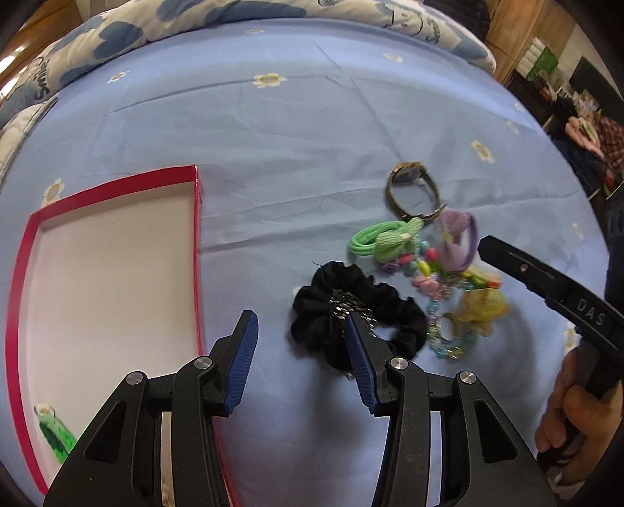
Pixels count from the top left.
Comparing the watch at (413,191) and the red box at (195,250), the more distant object is the watch.
distance from point (194,236) to the red box at (195,250) is roughly one centimetre
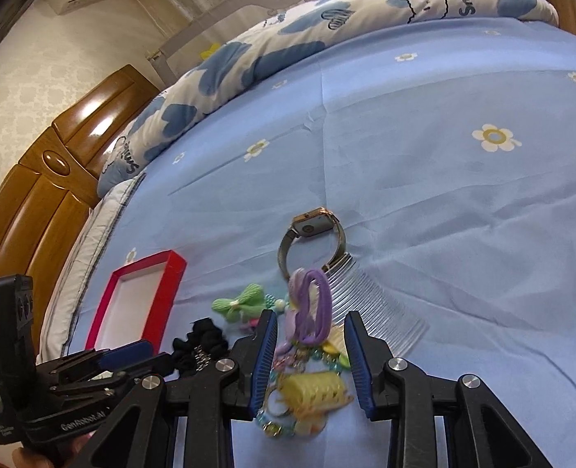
Comparing the watch at (311,237) and point (382,402), the more distant object is the watch at (311,237).
distance from the folded quilt at (262,53) to point (203,61) is roughly twenty-five centimetres
